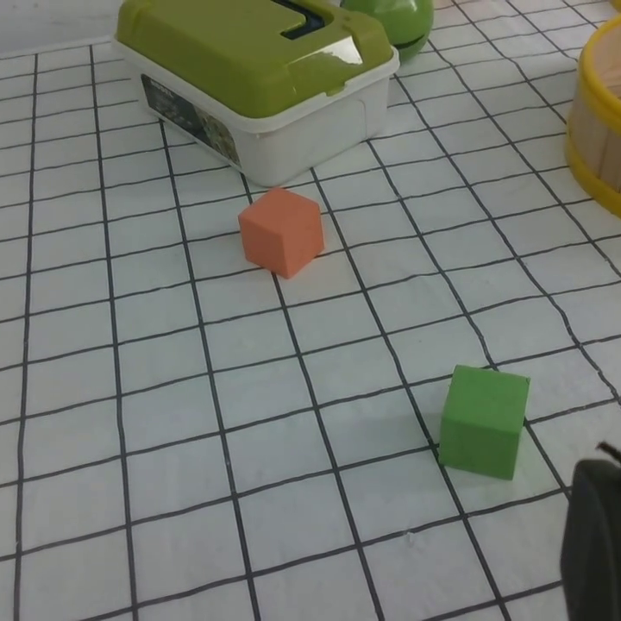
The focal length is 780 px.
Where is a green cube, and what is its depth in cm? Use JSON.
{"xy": [487, 393], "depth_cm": 34.8}
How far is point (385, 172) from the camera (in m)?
0.544
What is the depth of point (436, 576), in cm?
32.3
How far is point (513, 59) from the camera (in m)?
0.652
